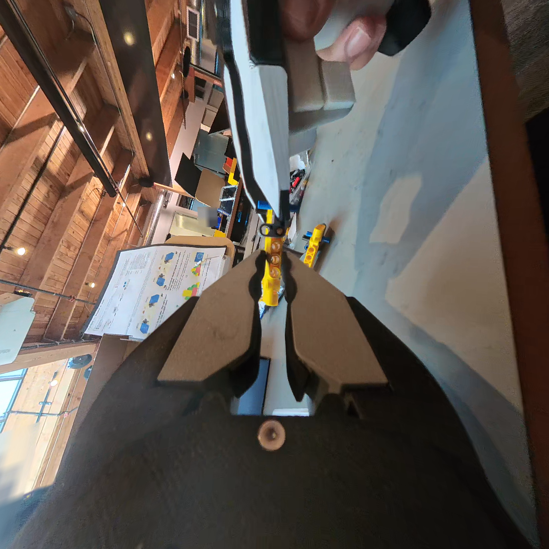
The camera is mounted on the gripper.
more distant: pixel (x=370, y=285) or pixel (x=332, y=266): Pixel (x=332, y=266)
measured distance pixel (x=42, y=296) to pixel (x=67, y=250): 1.0 m
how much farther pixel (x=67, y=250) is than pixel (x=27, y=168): 1.7 m
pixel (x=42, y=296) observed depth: 4.2 m
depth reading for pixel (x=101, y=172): 4.2 m
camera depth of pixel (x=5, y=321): 2.4 m
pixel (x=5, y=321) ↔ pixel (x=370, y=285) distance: 3.6 m
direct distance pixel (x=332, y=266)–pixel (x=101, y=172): 5.4 m
